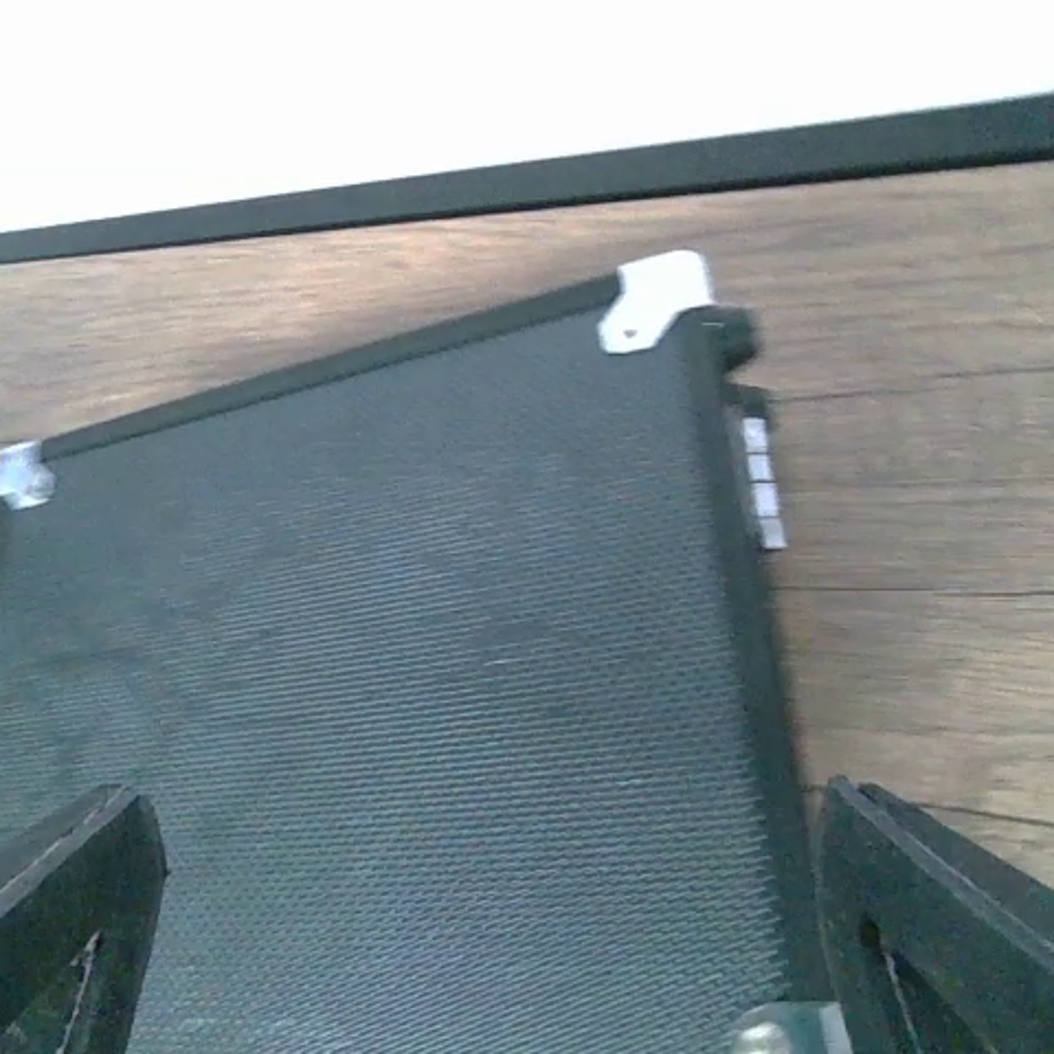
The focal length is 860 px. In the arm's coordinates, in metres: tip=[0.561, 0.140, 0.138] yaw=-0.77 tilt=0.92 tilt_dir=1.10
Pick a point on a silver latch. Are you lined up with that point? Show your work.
Silver latch: pixel (668, 284)
Spot straight below the gripper: (621, 866)
Offset right in the image ≈ 0.020 m
Offset up in the image ≈ 0.114 m
Image right, in the arm's axes = (cos(yaw), sin(yaw)) = (cos(-0.77), sin(-0.77)) = (0.718, -0.696)
Image up, in the arm's axes = (-sin(yaw), cos(yaw)) = (0.696, 0.718)
Move = offset right × image right + offset up × image up = 0.020 × (0.718, -0.696) + 0.114 × (0.696, 0.718) = (0.094, 0.068) m
Target = tip + move = (0.561, 0.140) + (0.094, 0.068) = (0.655, 0.208) m
Distance to move = √(0.094² + 0.068²) = 0.116 m
Lined up (within 0.02 m)? 0.116 ≥ 0.02, so no
